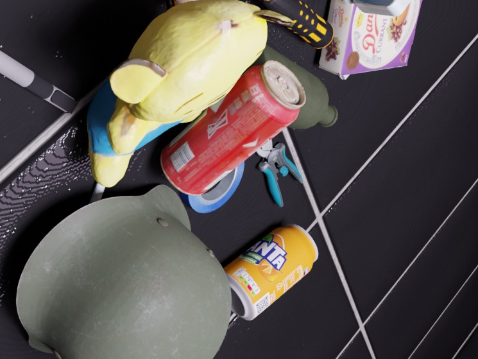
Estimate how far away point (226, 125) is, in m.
0.569
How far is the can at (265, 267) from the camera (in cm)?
84.2
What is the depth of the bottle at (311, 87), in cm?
70.6
